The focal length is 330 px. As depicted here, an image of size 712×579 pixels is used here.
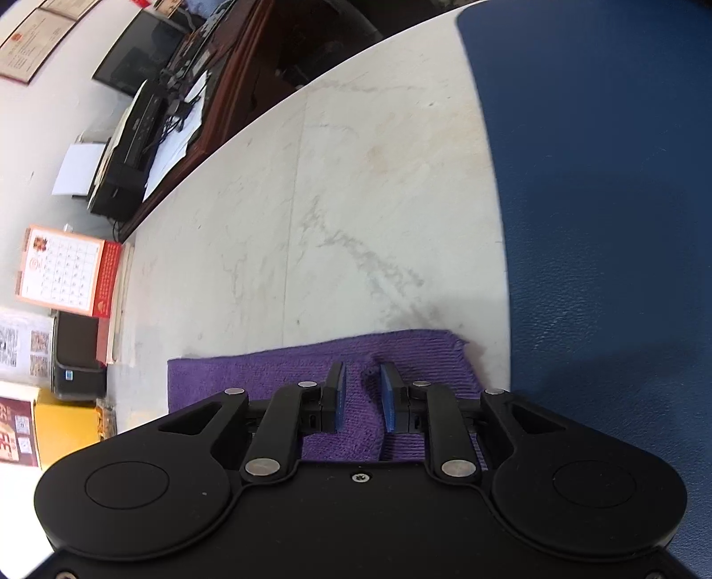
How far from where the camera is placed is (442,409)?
8.1cm

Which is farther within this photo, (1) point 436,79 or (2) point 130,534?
(1) point 436,79

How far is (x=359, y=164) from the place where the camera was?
207 millimetres

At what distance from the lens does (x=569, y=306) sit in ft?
0.384

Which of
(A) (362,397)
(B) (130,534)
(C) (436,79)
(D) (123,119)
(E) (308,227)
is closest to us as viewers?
(B) (130,534)

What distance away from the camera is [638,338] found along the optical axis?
9.6cm

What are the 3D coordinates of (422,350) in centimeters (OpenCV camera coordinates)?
(3.0, 2.7, 15.4)

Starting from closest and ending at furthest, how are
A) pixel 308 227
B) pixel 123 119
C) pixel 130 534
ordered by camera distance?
pixel 130 534
pixel 308 227
pixel 123 119

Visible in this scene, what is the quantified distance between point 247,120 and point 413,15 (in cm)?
98.0

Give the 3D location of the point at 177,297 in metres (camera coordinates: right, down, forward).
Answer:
(-0.222, 0.004, 0.362)

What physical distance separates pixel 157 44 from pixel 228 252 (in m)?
1.396

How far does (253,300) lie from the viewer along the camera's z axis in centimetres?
25.4

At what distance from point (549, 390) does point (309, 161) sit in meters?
0.223

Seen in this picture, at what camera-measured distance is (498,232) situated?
143 millimetres

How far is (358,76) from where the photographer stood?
22.7cm

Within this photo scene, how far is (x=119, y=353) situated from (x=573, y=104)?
30.30 inches

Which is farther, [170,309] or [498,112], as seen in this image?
[170,309]

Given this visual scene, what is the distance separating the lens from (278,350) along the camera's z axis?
0.224m

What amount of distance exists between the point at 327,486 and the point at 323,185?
0.206 m

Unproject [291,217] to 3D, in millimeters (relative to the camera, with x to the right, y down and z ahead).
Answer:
(-51, -57, 241)

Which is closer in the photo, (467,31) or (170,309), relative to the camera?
(467,31)

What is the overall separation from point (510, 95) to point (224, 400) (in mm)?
193

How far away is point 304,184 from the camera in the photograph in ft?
0.789
